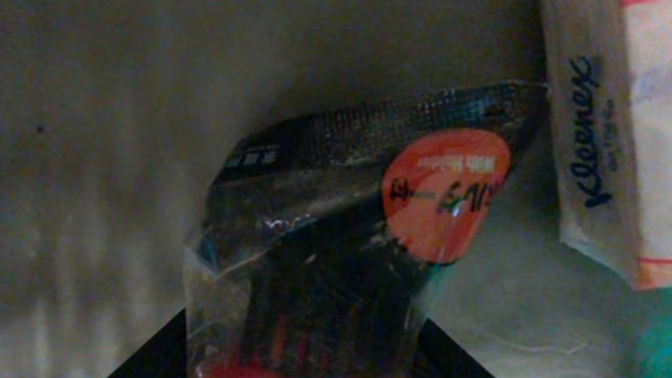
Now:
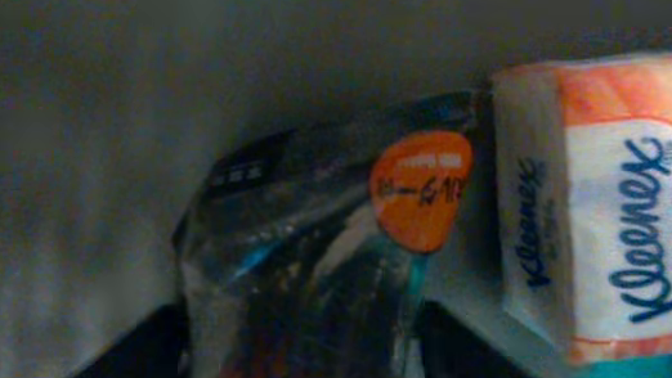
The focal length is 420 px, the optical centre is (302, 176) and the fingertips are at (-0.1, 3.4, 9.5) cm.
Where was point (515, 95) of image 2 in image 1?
out of view
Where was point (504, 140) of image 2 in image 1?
[553, 41]
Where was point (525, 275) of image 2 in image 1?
[583, 196]
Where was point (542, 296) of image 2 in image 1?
[603, 216]
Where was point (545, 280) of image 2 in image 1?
[605, 198]
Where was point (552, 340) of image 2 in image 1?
[616, 266]
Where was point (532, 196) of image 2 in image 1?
[588, 101]
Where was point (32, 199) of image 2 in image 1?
[75, 150]
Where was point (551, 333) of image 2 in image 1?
[614, 258]
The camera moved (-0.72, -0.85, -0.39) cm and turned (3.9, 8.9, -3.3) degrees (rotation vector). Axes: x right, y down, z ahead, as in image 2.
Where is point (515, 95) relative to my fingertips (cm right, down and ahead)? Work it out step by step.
In image 1: out of view, so can't triangulate
Depth ≈ 7.8 cm
Right of the camera = (x − centre x) × depth ÷ focal length = (515 − 302) × 7.8 ÷ 420 = 4.0 cm
Down from the camera = (y − centre y) × depth ÷ focal length = (95 − 176) × 7.8 ÷ 420 = -1.5 cm
From the fingertips = (right, down, depth) − fingertips = (4.0, -1.5, 7.8) − (-0.1, 3.4, 9.5) = (4.1, -4.9, -1.7) cm
Is that point where the fingertips would close? no
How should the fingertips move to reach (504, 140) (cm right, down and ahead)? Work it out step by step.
In image 1: (553, 41)
Lens distortion: small
Corrected for the turn = (553, 41) rotated by (-3.9, -8.9, 3.3) degrees = (474, 92)
Shift in y = 92 − 140 = -48 px
Pixels from centre = 92 − 176 = -84 px
Depth = (focal length × move down − pixels from centre × move ahead) ÷ shift = (420 × (-0.85) − (-84) × (-0.39)) ÷ (-48) = (-357 − 32.76) ÷ (-48) = -389.76 ÷ (-48) = 8.1 cm
Right of the camera = (x − centre x) × depth ÷ focal length = (504 − 302) × 8.1 ÷ 420 = 3.9 cm
Down from the camera = (y − centre y) × depth ÷ focal length = (140 − 176) × 8.1 ÷ 420 = -0.7 cm
From the fingertips = (right, down, depth) − fingertips = (3.9, -0.7, 8.1) − (-0.1, 3.4, 9.5) = (4.0, -4.1, -1.4) cm
Is that point where the fingertips would close? no
